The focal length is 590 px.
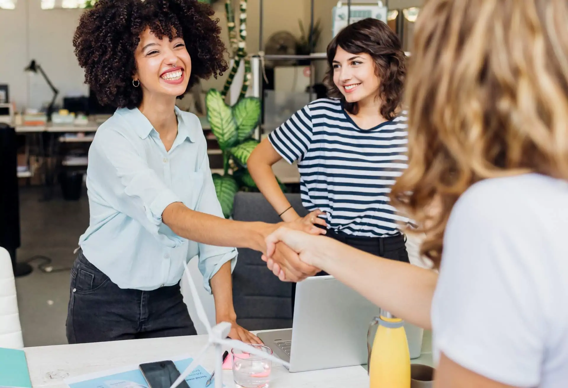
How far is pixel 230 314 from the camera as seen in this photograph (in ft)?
5.64

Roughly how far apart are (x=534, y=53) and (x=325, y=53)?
10.8 ft

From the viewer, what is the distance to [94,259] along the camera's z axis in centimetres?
169

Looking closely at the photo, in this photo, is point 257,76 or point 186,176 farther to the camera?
point 257,76

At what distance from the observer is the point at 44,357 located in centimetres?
144

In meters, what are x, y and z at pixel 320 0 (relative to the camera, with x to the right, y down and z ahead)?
(0.34, -1.80, 5.46)

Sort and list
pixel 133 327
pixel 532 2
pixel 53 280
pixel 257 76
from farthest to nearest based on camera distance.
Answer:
pixel 53 280 → pixel 257 76 → pixel 133 327 → pixel 532 2

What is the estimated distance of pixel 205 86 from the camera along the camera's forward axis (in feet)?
15.2

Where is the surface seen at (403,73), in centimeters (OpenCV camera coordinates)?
(45, -45, 221)

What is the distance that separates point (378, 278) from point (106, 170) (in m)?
0.92

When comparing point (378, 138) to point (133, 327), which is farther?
point (378, 138)

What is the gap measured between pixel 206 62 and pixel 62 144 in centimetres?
310

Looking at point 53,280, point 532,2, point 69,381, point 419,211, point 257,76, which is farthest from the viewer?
point 53,280

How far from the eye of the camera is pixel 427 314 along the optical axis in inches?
37.6

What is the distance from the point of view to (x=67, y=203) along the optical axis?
4891 millimetres

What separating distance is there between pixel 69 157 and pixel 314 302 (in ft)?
12.9

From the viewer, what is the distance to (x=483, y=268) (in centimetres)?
61

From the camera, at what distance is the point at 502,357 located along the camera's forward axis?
23.7 inches

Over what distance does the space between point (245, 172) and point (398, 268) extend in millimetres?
2034

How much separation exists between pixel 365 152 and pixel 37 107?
3.45 metres

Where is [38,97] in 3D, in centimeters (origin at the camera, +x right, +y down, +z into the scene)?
(-196, -77, 468)

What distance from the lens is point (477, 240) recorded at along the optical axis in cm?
62
